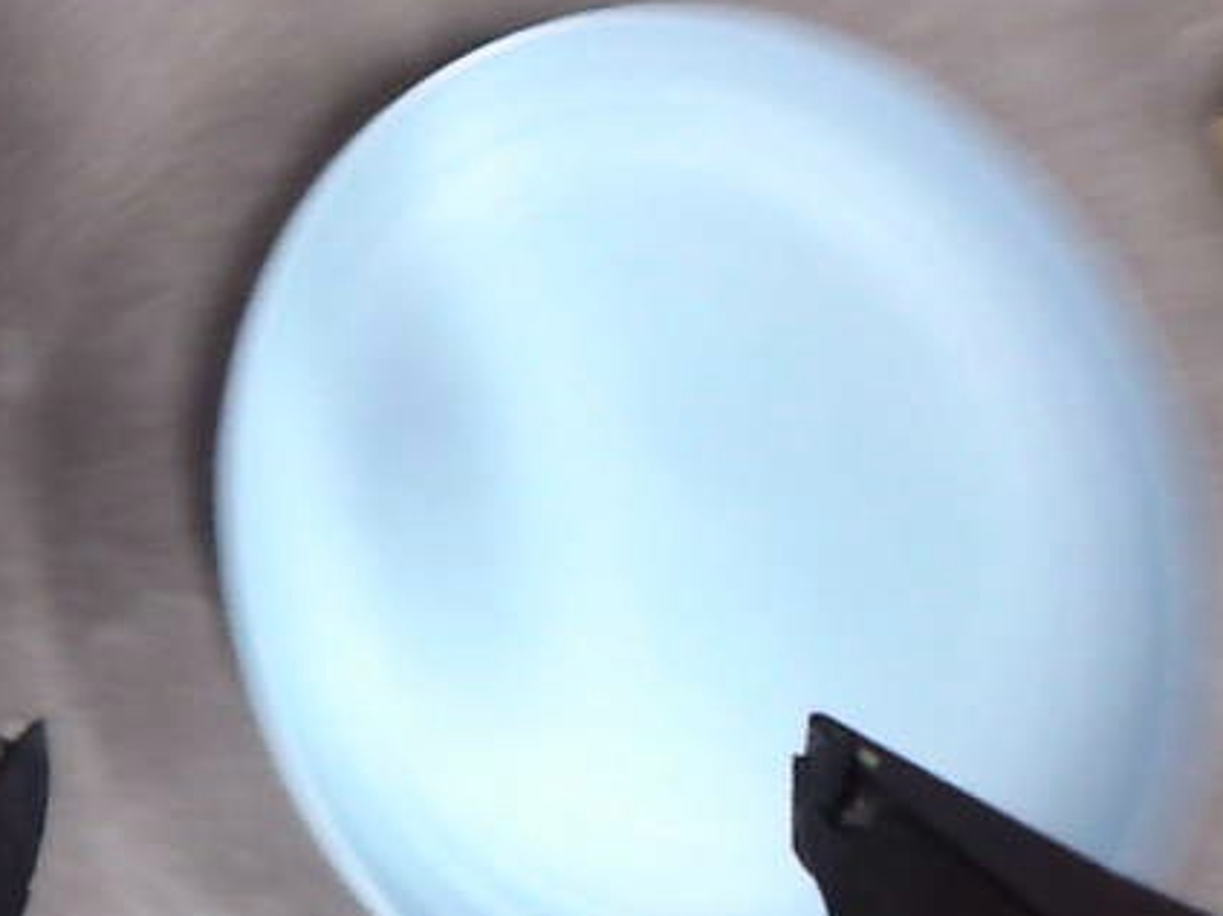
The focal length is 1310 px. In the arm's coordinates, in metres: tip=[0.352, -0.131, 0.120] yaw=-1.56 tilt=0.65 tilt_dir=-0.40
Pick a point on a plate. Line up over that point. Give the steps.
Plate: at (709, 541)
Going straight down, the gripper lands at: (244, 785)
Gap right in the image ≈ 0.095 m
Gap up in the image ≈ 0.049 m
Image right, in the arm's axes = (cos(yaw), sin(yaw)) = (cos(-1.56), sin(-1.56)) = (0.011, -1.000)
Image up, in the arm's axes = (-sin(yaw), cos(yaw)) = (1.000, 0.011)
Move = gap right · image right + gap up · image up = 0.095 · (0.011, -1.000) + 0.049 · (1.000, 0.011) = (0.050, -0.094) m
Target = tip + move = (0.352, -0.131) + (0.050, -0.094) = (0.402, -0.225) m
Distance to move = √(0.050² + (-0.094)²) = 0.106 m
Lined up already (within 0.02 m)? 0.106 ≥ 0.02, so no
